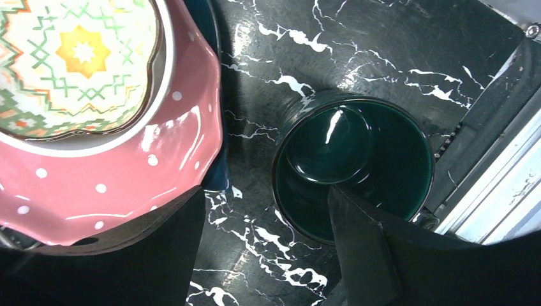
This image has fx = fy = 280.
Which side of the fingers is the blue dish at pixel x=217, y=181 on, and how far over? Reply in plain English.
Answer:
3.2 centimetres to the left to line up with the blue dish at pixel x=217, y=181.
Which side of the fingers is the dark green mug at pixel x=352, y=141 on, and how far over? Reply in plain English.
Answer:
7.6 centimetres to the right to line up with the dark green mug at pixel x=352, y=141.
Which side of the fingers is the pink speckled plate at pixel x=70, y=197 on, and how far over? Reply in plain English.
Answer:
13.7 centimetres to the left to line up with the pink speckled plate.
